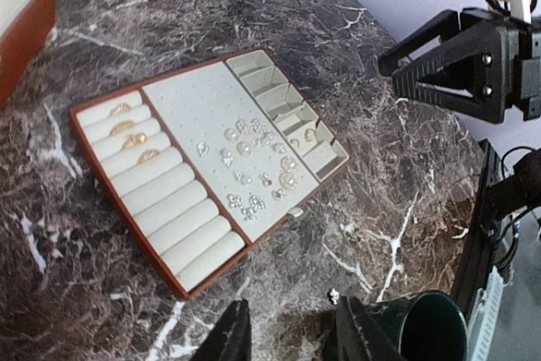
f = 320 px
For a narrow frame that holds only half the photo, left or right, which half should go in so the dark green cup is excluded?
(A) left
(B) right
A

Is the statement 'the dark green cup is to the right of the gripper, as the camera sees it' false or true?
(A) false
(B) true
B

